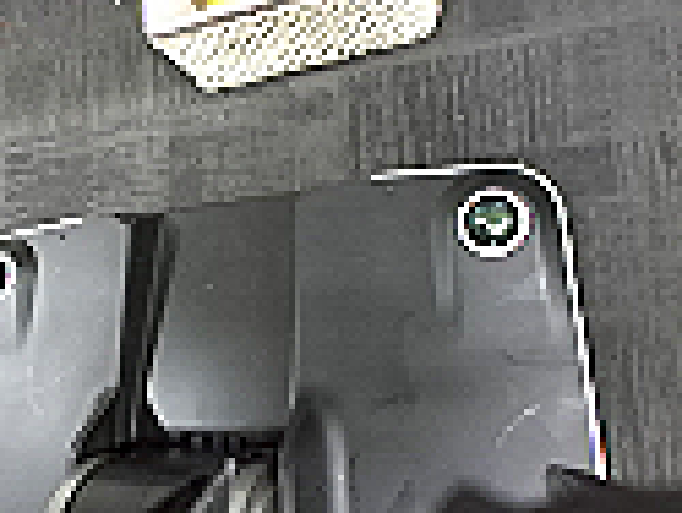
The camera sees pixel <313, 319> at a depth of 42.4 cm.
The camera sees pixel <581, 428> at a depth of 34.9 cm.
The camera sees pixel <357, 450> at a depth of 38.6 cm.
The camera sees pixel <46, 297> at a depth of 50.8 cm.
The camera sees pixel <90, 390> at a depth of 46.9 cm.
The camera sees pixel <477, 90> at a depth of 68.1 cm.
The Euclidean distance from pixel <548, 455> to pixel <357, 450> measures 14.2 cm.
